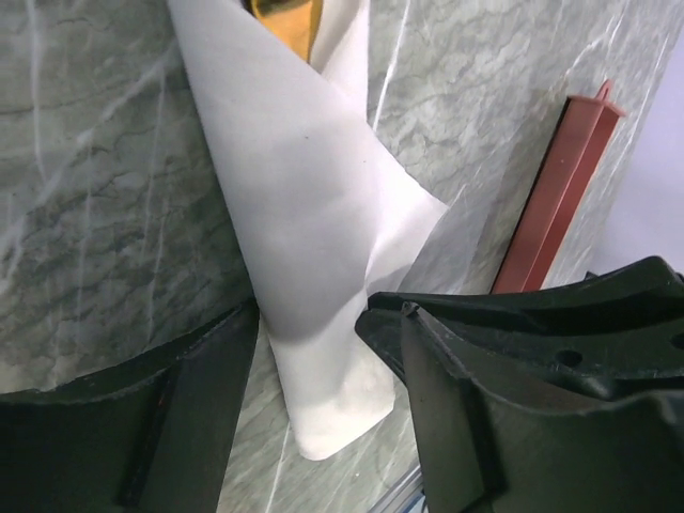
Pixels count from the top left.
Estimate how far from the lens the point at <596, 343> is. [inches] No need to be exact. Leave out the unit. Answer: 6
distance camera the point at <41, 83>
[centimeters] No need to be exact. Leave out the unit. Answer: 8
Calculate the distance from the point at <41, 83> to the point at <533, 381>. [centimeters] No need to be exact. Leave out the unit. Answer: 12
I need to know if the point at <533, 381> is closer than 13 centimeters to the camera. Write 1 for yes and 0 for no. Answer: 1
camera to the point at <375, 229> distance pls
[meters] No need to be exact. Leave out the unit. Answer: 0.17
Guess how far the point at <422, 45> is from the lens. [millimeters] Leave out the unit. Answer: 157
